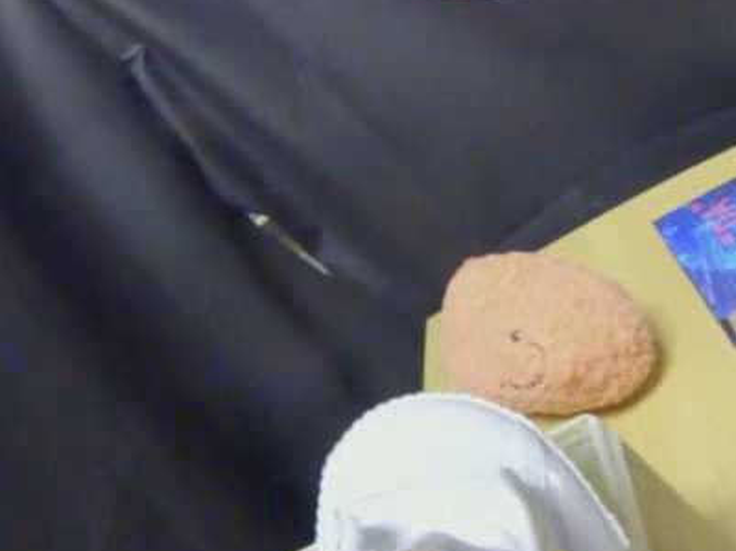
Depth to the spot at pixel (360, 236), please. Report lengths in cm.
About 78.7 centimeters from the camera.

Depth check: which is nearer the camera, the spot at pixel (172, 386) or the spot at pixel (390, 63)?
The spot at pixel (172, 386) is in front.

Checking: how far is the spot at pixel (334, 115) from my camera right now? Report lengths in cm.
It's 72.6 centimeters away.

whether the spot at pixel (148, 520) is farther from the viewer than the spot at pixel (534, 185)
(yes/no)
no

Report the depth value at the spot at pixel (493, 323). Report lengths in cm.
The spot at pixel (493, 323) sits about 43.3 centimeters away.

